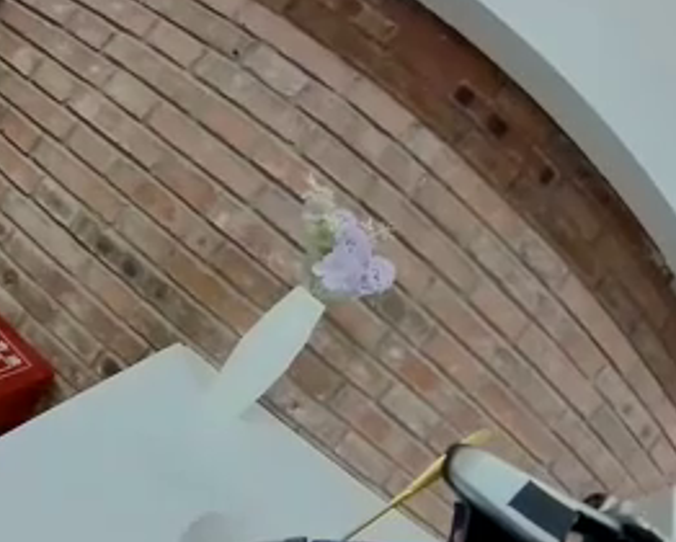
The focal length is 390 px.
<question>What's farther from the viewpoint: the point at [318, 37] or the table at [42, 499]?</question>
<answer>point at [318, 37]</answer>
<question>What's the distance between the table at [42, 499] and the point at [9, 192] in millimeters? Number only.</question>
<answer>691</answer>
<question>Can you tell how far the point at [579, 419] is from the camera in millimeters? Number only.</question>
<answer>670</answer>
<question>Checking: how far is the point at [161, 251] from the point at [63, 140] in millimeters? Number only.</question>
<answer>302</answer>
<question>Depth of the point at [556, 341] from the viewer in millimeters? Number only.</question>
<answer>666</answer>
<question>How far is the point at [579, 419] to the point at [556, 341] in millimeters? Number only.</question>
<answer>174</answer>
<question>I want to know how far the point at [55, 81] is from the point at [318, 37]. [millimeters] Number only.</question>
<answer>505</answer>
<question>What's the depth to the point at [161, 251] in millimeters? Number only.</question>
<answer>643</answer>
